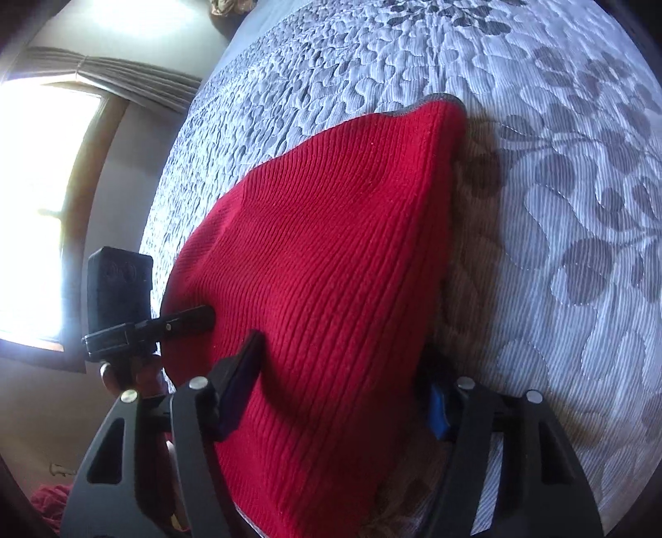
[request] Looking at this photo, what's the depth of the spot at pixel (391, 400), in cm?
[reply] 9.0 centimeters
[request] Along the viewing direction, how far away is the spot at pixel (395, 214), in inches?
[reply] 3.8 inches
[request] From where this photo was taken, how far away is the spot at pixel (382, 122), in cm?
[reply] 12.6 centimeters
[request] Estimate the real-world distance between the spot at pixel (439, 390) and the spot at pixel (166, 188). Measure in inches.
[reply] 28.5 inches
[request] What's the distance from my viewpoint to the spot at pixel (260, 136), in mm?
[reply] 269 millimeters
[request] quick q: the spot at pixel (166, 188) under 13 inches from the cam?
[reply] no
